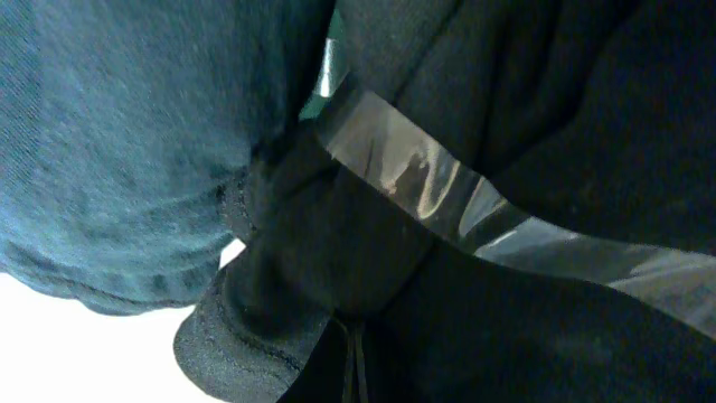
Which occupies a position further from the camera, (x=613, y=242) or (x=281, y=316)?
(x=613, y=242)

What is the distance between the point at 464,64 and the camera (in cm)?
11.6

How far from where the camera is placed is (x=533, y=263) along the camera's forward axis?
12.7 cm

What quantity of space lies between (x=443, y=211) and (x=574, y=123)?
2.21 inches

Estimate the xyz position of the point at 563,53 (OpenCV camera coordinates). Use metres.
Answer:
(0.072, -0.051, 0.125)

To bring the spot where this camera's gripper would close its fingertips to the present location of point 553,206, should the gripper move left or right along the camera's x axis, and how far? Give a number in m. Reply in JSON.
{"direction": "right", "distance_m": 0.070}

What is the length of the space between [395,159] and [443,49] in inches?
1.46

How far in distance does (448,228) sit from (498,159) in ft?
0.102

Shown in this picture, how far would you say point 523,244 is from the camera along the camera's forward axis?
0.128m

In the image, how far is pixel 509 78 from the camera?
0.411 ft

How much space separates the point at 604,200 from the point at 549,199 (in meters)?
0.019

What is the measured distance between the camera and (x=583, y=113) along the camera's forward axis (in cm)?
12.6

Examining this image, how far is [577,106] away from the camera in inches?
5.03

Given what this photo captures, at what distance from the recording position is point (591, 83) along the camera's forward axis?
126 millimetres

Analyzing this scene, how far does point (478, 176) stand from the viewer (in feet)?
0.414

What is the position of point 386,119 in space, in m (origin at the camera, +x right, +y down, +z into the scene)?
(0.010, -0.026, 0.117)

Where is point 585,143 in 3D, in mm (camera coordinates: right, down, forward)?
(80, -20, 125)

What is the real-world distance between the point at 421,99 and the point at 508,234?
5.6 centimetres

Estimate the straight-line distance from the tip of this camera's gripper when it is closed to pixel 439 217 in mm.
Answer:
50

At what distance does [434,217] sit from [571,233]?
51mm

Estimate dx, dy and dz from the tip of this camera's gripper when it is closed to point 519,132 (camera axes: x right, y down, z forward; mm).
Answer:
(59, -59, 33)

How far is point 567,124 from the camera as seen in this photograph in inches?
5.02
